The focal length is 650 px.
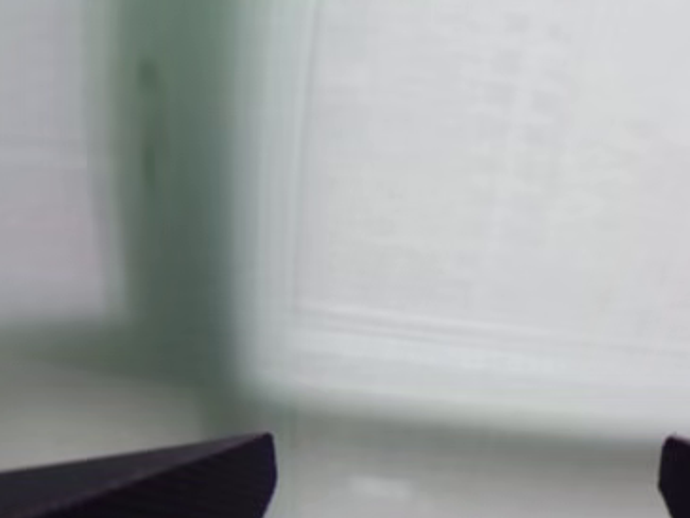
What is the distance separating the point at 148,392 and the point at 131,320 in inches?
2.79

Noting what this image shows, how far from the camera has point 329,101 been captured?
39.3 cm

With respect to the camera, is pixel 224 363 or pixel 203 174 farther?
pixel 224 363

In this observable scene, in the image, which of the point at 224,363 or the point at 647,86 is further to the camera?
the point at 224,363

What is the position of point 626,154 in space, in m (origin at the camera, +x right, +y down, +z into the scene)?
(0.176, -0.069, 0.382)

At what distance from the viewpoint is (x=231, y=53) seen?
385mm

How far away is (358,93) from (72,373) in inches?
13.32

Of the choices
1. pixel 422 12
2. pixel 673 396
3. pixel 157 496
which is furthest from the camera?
pixel 673 396

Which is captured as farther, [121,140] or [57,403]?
[57,403]

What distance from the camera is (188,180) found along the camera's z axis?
16.88 inches

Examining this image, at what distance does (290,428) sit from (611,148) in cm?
32.9

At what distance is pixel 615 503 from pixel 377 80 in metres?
0.426

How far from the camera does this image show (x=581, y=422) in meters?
0.487

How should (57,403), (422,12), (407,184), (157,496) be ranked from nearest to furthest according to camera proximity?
(157,496) < (422,12) < (407,184) < (57,403)

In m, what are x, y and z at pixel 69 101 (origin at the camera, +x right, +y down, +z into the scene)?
(-0.191, -0.106, 0.408)

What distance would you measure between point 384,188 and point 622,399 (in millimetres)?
255

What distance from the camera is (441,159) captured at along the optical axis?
402 mm

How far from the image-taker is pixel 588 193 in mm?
399

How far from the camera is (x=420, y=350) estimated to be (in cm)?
47.2

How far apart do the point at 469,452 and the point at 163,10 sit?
1.329ft

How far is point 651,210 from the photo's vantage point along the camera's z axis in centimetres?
39.8

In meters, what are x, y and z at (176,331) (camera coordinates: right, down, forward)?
(-0.130, 0.054, 0.488)

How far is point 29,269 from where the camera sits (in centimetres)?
47.5
